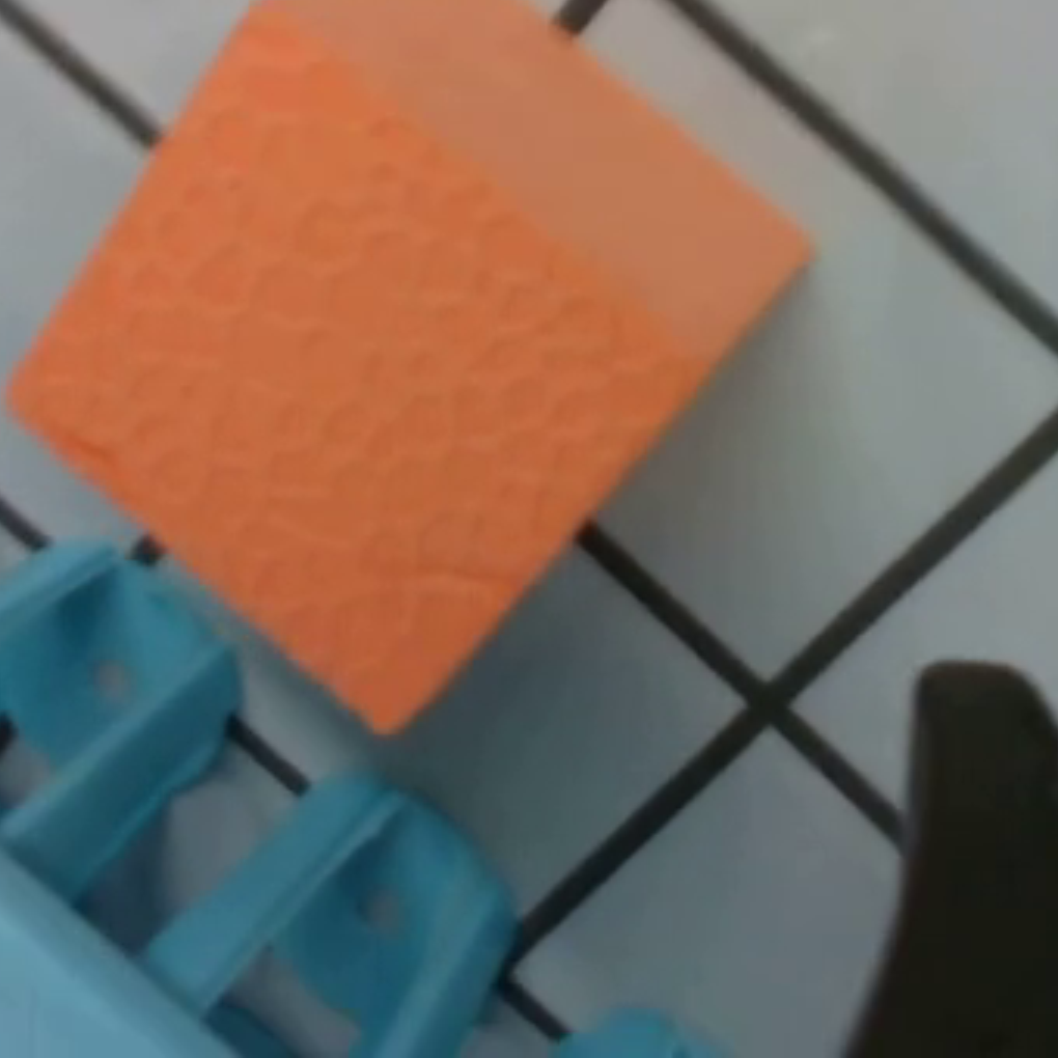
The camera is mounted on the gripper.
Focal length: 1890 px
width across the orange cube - 0.037 meters.
